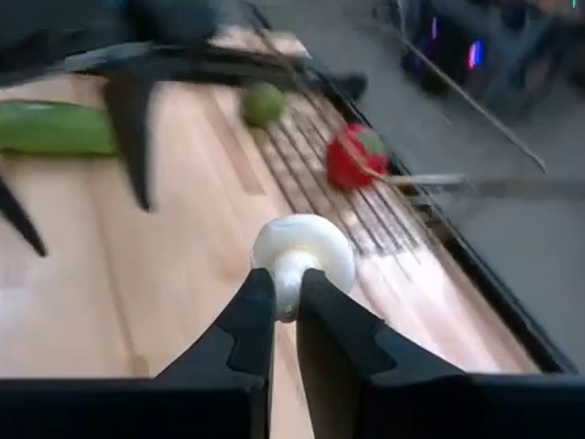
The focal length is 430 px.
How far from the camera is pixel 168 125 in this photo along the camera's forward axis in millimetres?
457

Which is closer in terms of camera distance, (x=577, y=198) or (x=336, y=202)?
(x=336, y=202)

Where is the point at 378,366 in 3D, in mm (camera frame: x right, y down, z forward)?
(12, 21, 62)

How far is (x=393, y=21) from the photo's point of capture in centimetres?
394.2

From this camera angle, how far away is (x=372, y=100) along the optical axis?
2831 millimetres

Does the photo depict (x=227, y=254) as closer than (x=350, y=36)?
Yes

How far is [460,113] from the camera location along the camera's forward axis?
10.538 ft

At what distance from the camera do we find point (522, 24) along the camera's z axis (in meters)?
3.112

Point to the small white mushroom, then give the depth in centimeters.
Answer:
(301, 253), 11.5 centimeters

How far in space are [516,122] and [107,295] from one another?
3.791 m

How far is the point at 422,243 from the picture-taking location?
0.475m

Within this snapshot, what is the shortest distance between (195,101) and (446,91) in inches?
122.62

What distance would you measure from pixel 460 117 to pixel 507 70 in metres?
0.434

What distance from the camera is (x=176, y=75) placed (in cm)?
51.7

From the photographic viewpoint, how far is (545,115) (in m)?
3.843

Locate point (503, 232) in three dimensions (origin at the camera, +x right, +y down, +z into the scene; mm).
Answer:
(1062, 67, 2262)

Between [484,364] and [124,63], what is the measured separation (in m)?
0.370

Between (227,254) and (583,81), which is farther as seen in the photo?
(583,81)
